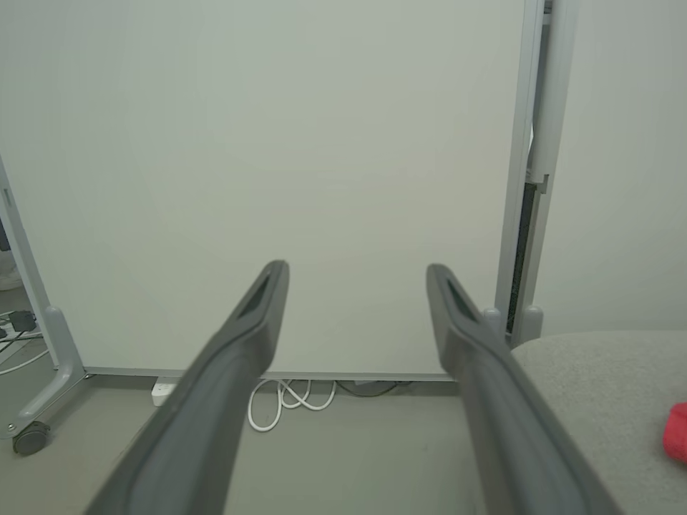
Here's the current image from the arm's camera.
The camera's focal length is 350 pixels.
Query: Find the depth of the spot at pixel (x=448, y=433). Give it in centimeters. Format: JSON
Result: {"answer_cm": 69.8}
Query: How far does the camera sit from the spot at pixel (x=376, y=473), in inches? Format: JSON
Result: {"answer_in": 24.8}
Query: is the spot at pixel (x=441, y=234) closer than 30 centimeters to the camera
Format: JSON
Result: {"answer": false}
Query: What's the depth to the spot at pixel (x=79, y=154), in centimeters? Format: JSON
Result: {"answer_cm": 65.2}
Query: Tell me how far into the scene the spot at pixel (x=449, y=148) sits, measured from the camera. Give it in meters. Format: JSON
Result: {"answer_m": 0.577}
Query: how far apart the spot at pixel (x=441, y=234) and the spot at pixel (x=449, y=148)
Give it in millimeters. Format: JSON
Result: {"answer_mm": 153}
